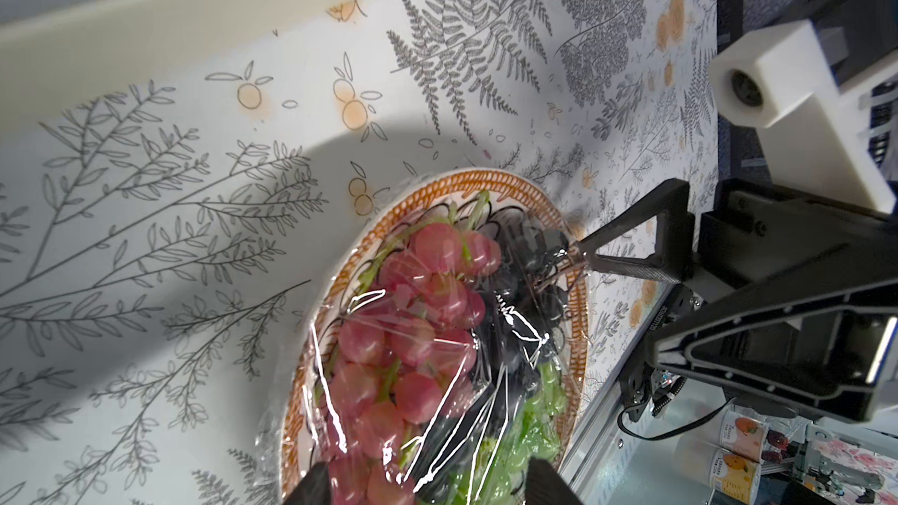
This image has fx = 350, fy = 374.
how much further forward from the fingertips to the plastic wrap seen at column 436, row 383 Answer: About 4 centimetres
